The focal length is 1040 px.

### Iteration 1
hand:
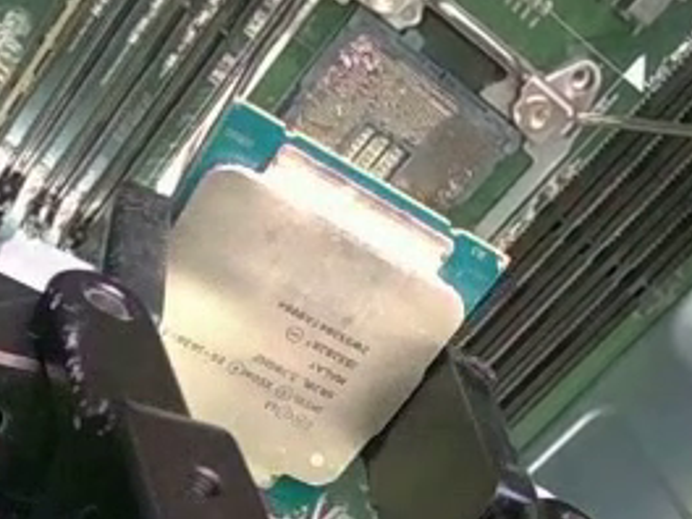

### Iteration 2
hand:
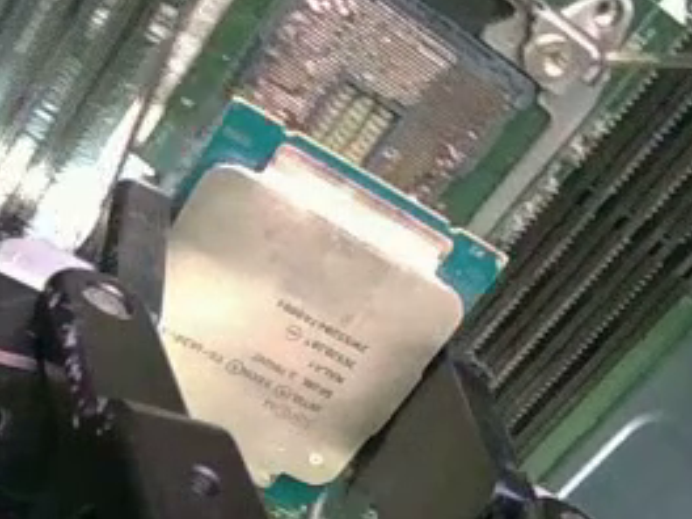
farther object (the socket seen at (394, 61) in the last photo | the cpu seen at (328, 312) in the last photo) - the socket
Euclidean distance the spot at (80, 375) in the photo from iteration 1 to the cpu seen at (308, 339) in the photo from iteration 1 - 5.6 cm
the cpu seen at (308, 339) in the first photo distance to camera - 14.6 cm
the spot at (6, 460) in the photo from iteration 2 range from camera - 10.1 cm
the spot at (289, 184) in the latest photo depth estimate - 13.8 cm
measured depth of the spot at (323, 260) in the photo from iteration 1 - 14.1 cm
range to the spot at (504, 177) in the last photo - 22.1 cm
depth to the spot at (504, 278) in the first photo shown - 27.5 cm
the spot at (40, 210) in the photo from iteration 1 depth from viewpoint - 25.4 cm
